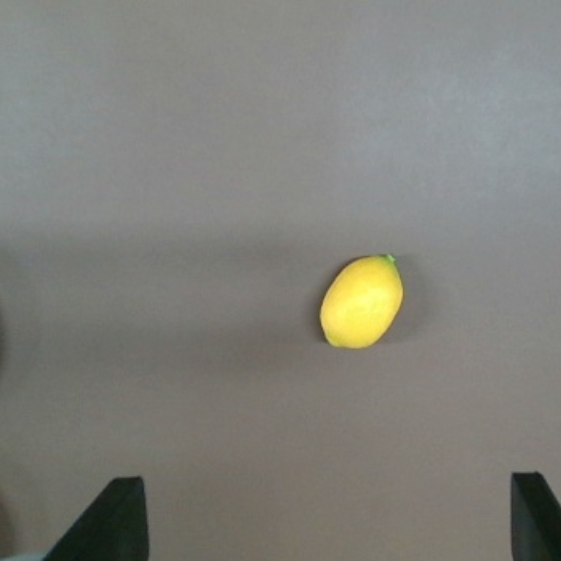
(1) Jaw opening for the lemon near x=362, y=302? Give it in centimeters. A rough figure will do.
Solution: My estimate is 7 cm.
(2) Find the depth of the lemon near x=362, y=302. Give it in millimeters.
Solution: About 520 mm from the camera.
